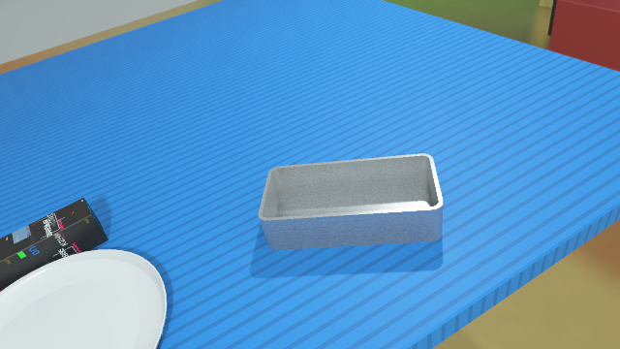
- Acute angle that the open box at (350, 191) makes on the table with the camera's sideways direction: 5 degrees
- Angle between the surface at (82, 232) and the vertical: 0 degrees
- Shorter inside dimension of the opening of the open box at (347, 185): 0.078 metres
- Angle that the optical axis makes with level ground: 38 degrees
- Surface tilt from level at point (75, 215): 0 degrees
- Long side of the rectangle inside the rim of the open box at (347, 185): 0.170 metres
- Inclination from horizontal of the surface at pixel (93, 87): 0 degrees
